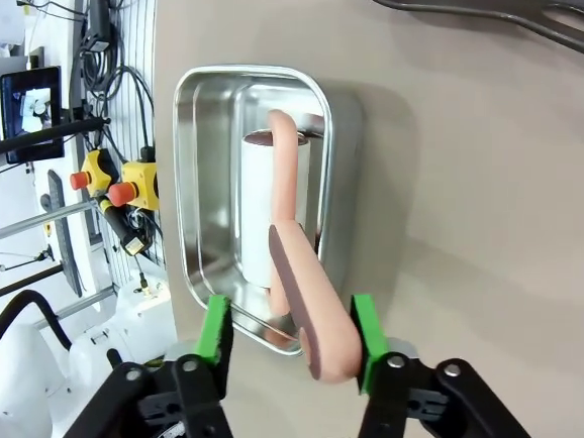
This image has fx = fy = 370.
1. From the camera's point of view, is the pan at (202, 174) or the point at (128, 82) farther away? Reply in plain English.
Of the point at (128, 82) and the pan at (202, 174), the one with the larger depth is the point at (128, 82).
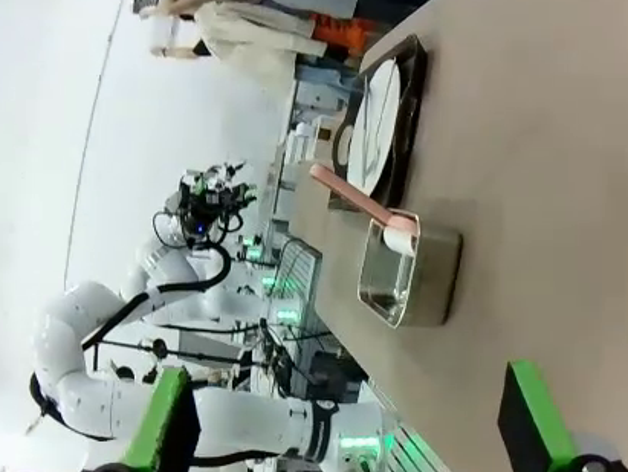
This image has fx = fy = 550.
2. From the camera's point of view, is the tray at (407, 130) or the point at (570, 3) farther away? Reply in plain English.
Of the point at (570, 3) and the tray at (407, 130), the one with the larger depth is the tray at (407, 130).
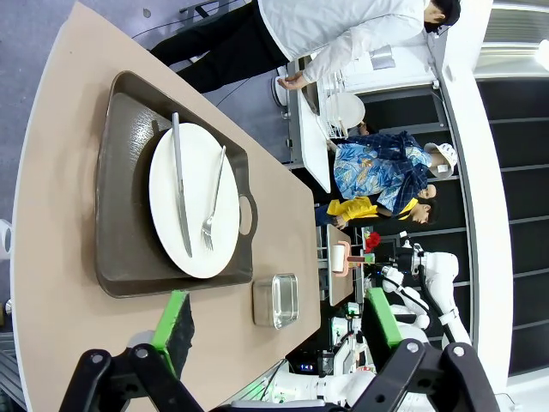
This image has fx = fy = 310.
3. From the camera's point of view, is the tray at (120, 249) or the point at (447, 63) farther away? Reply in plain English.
Of the point at (447, 63) and the tray at (120, 249), the one with the larger depth is the point at (447, 63).
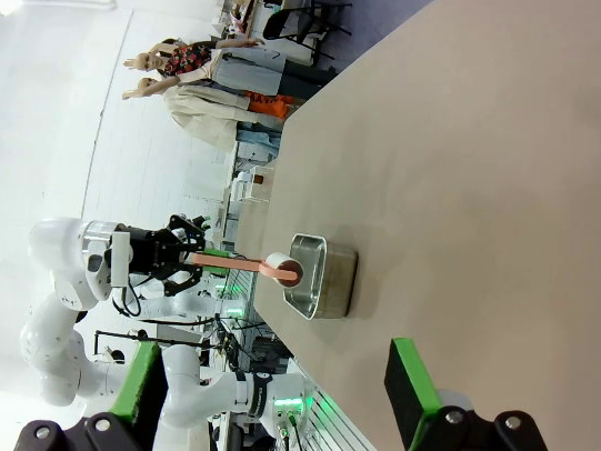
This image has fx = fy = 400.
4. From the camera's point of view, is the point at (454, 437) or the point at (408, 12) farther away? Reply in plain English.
Of the point at (408, 12) and the point at (454, 437), the one with the larger depth is the point at (408, 12).
